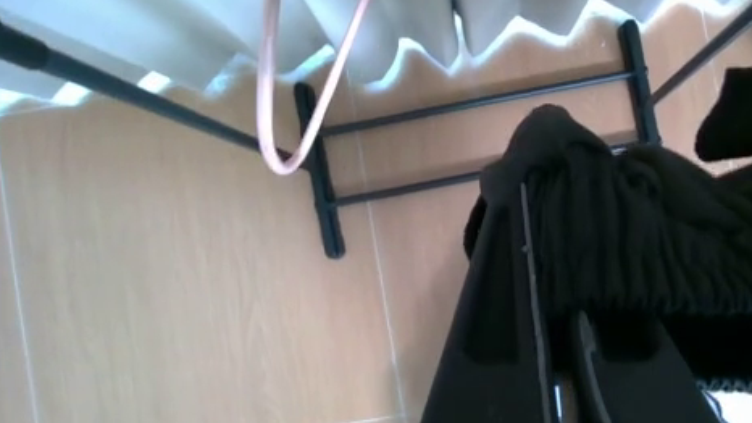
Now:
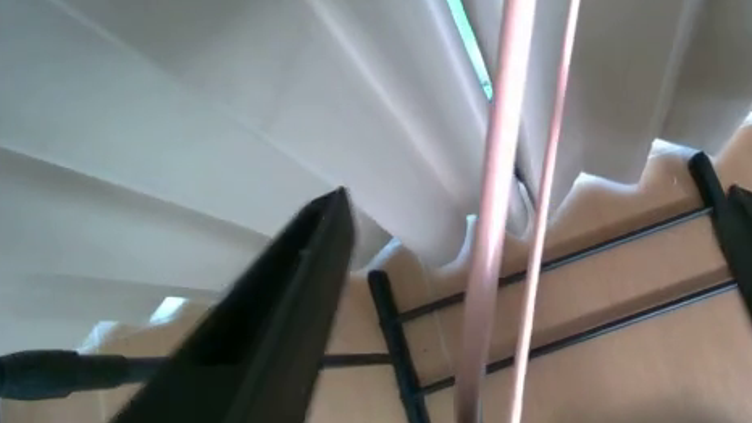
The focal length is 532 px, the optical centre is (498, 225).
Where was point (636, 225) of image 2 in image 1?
[559, 78]
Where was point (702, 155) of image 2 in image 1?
[632, 22]
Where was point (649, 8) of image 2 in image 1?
out of view
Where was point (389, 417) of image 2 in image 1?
[302, 222]
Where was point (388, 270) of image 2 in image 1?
[314, 85]
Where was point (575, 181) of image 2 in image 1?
[509, 22]
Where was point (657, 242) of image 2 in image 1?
[575, 98]
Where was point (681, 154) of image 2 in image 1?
[614, 18]
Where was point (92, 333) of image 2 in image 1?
out of view
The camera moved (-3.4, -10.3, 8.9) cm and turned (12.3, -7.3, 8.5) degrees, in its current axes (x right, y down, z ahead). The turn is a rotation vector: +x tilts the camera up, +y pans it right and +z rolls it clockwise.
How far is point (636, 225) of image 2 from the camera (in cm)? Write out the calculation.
Match in image 1: (559, 78)
Lens distortion: small
Without the rotation = (559, 78) rotated by (-12.3, 7.3, -8.5) degrees = (612, 182)
Shift in y = 182 - 225 = -43 px
Pixels from centre = 182 - 225 = -43 px
Depth = (focal length × move down - pixels from centre × move ahead) / shift = (532 × (-10.3) - (-43) × 8.9) / (-43) = (-5479.6 - (-382.7)) / (-43) = -5096.9 / (-43) = 118.5 cm
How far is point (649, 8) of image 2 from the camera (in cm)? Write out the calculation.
Match in image 1: out of view, so can't triangulate
Estimated depth ≈ 54.7 cm
